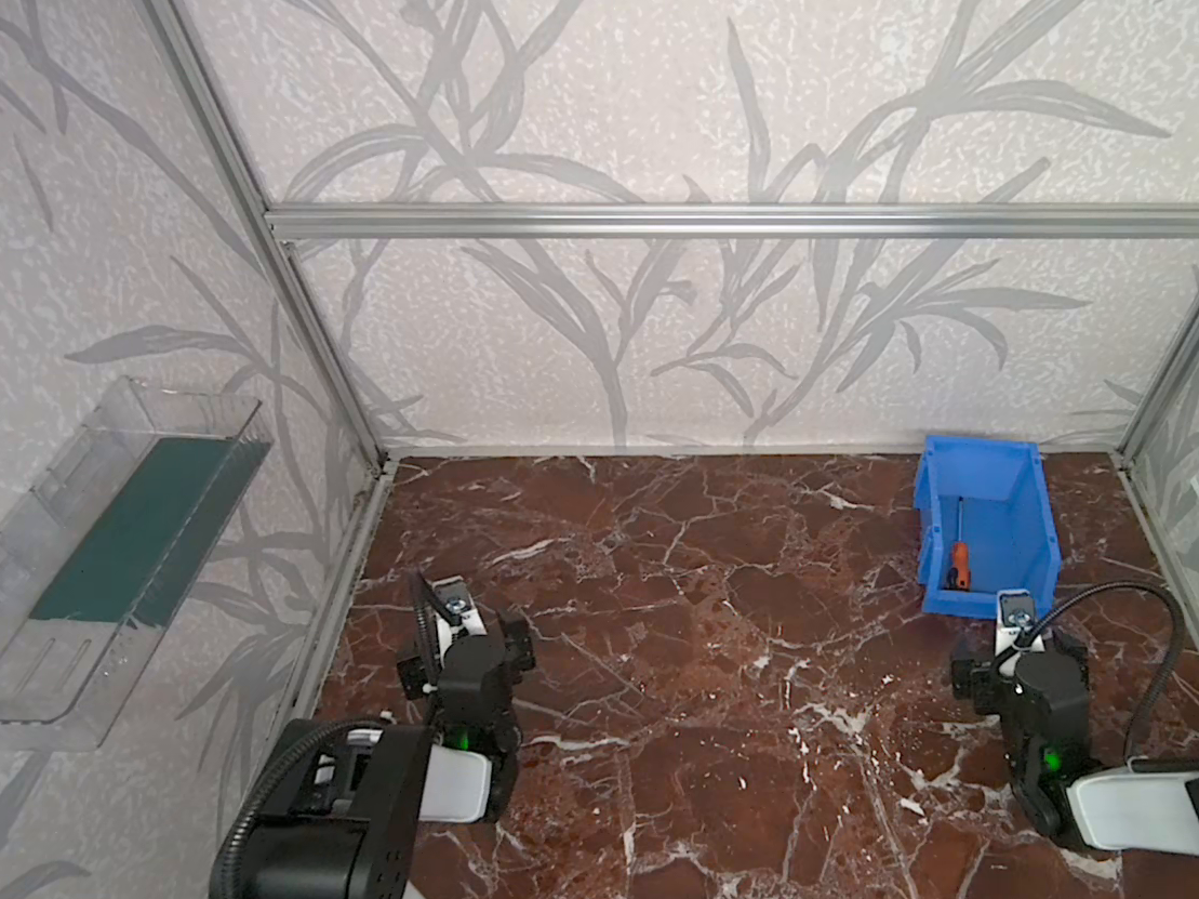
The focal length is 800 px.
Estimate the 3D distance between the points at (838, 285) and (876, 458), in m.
0.29
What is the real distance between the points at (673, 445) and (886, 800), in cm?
63.0
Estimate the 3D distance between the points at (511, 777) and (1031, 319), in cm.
89.5
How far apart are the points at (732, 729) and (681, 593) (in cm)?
20.6
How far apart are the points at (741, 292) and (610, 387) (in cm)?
25.0
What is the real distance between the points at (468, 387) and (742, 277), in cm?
44.3
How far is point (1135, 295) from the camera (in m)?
1.08
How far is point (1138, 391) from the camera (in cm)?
119.7
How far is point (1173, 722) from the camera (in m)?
0.96
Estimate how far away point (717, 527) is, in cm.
115.3
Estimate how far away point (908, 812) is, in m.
0.89
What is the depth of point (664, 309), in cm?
108.6
